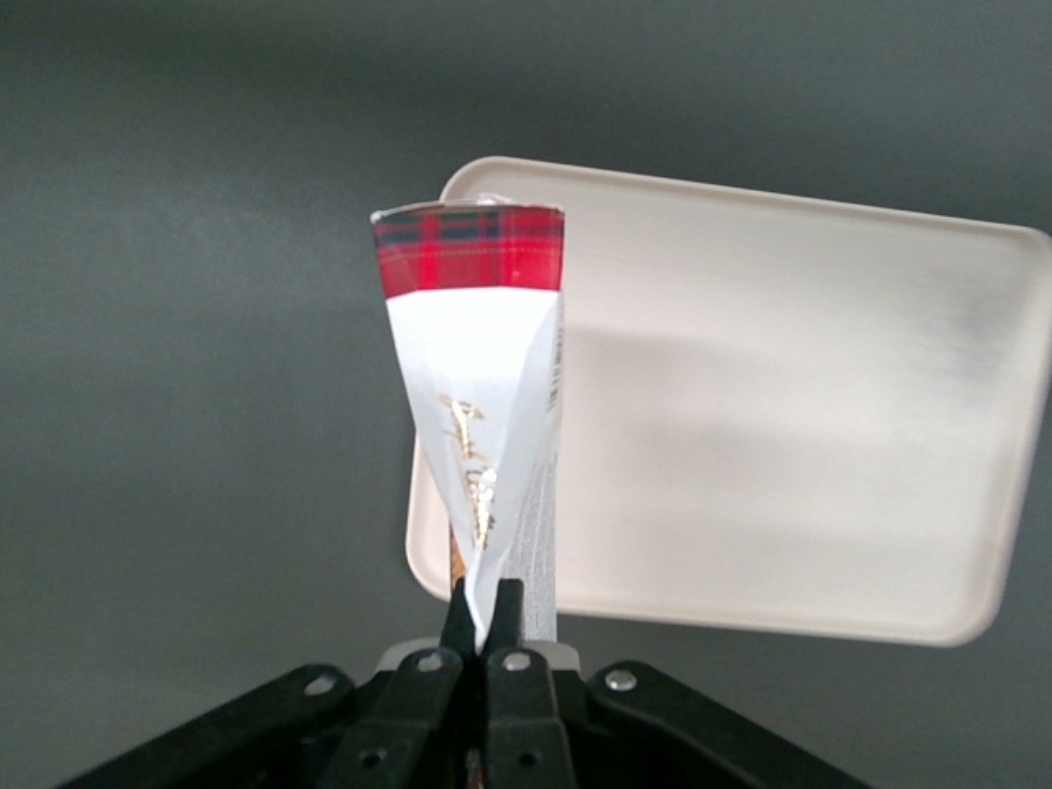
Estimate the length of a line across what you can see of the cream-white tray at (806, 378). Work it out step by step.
Real size ≈ 27.0 cm
Edge pixels: (699, 624), (757, 192)
Apparent size = √((757 − 699)² + (624 − 192)²) = 436 px
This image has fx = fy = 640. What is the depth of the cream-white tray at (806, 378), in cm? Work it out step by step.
Distance = focal length × real size / apparent size = 640 × 27.0 / 436 = 39.6 cm
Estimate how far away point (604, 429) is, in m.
0.390
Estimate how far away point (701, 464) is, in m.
0.394
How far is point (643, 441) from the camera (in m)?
0.392
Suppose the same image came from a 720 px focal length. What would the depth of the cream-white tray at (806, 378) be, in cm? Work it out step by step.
Distance = focal length × real size / apparent size = 720 × 27.0 / 436 = 44.6 cm
